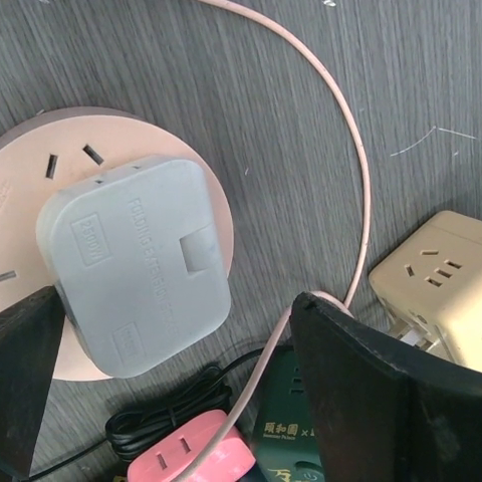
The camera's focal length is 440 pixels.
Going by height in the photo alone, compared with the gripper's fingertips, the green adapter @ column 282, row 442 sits lower.
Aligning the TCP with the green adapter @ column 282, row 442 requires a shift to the right.
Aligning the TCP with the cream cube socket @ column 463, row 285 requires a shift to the right.
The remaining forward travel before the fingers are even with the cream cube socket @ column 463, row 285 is 2.8 cm.
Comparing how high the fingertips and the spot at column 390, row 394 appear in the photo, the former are higher.
